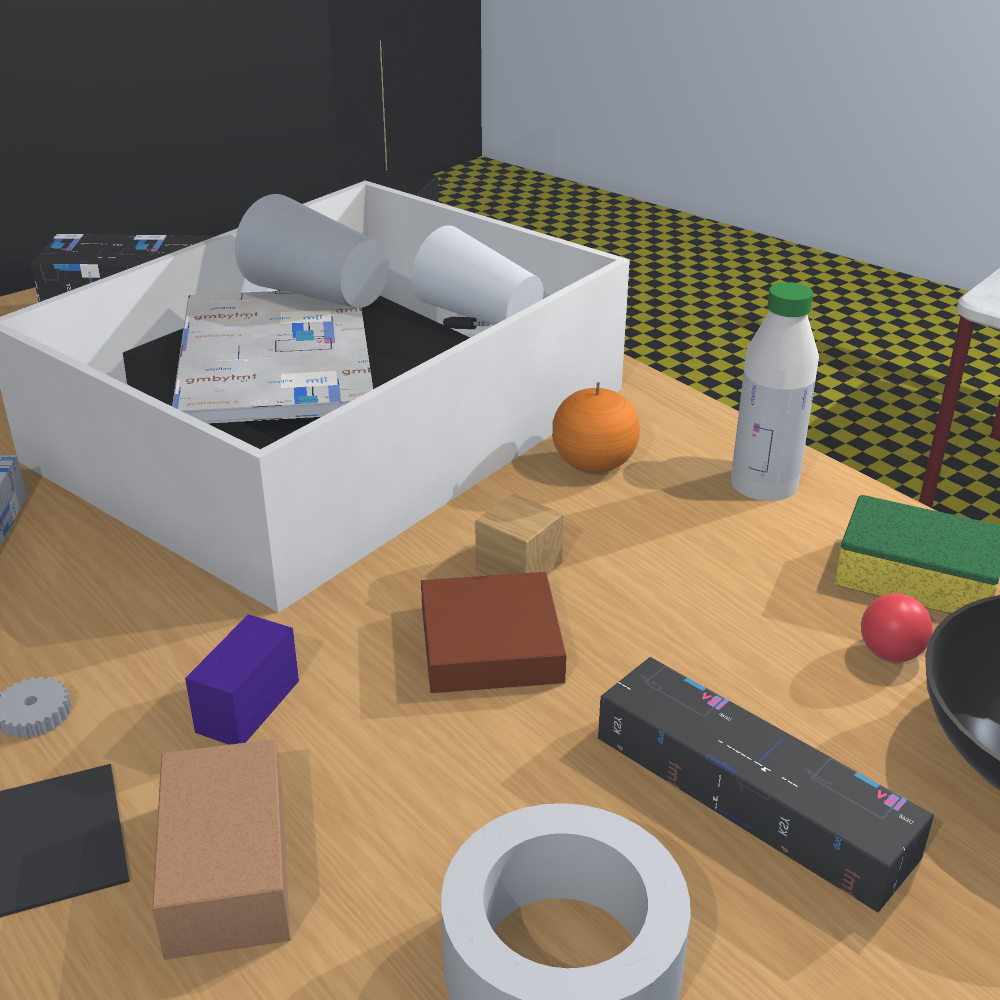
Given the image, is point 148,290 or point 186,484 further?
point 148,290

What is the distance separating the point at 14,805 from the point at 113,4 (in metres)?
0.825

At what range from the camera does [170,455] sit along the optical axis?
0.827 meters

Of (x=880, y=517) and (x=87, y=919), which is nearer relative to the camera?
(x=87, y=919)

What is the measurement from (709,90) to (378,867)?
3.479 meters

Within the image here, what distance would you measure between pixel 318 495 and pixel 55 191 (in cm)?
60.7

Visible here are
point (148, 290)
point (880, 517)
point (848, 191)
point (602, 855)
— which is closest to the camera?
point (602, 855)

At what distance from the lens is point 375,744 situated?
72.5cm

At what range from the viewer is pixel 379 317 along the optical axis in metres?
1.026

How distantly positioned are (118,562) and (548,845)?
1.346 feet

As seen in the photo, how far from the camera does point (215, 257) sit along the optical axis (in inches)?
41.63

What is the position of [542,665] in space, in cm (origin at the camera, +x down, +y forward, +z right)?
(10.0, 75.8, 2.6)

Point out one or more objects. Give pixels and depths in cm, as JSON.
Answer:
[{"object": "cup", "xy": [471, 278], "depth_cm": 98.6}, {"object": "box", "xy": [220, 850], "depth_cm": 60.9}]

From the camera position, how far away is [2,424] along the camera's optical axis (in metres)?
1.032

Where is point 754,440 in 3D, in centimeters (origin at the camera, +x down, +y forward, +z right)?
(-4.4, 91.7, 18.7)

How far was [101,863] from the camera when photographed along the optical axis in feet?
2.128

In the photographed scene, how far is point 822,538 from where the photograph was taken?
2.947ft

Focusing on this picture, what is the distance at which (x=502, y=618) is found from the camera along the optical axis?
784mm
